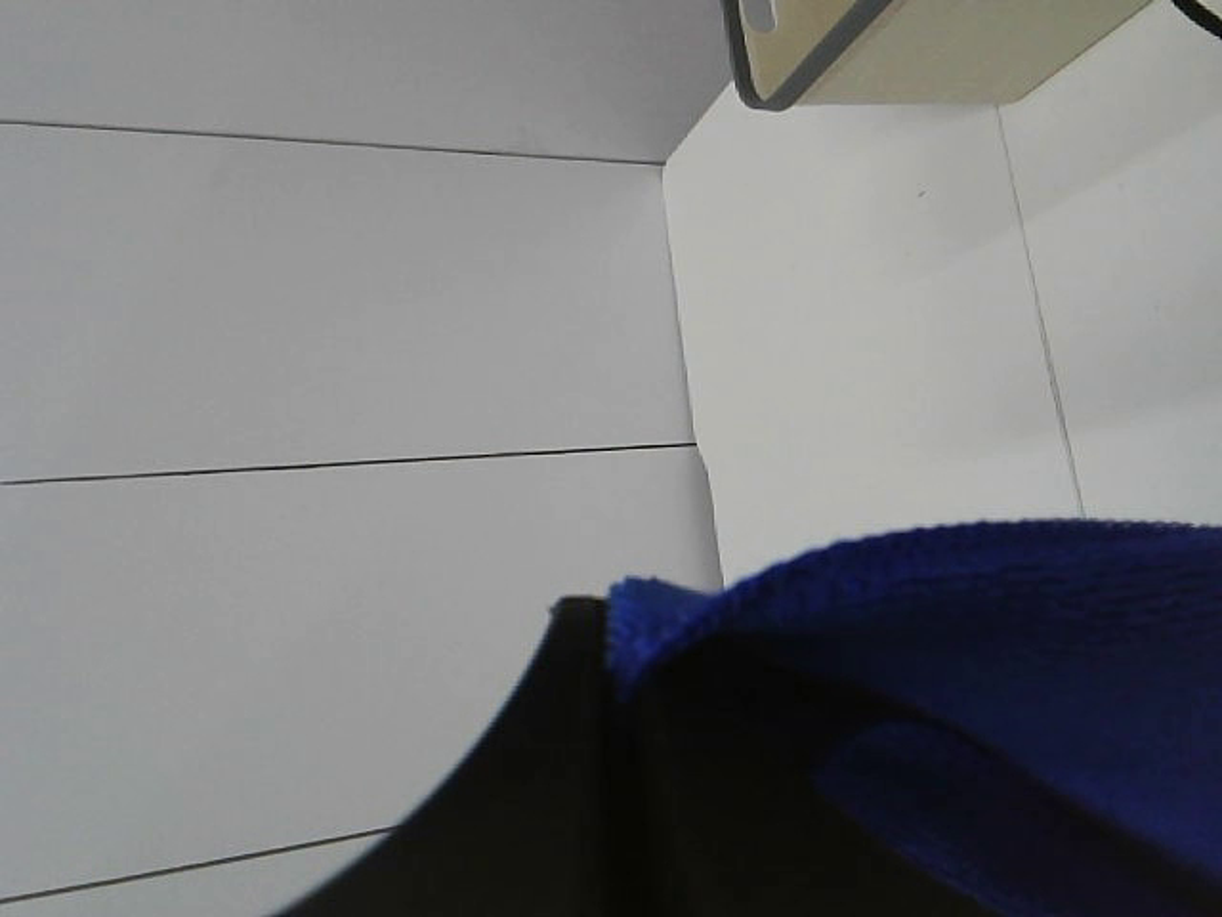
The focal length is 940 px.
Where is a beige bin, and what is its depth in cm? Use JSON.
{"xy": [982, 46], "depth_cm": 59.5}
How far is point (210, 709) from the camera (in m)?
0.942
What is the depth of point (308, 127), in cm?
110.0
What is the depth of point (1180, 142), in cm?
58.7
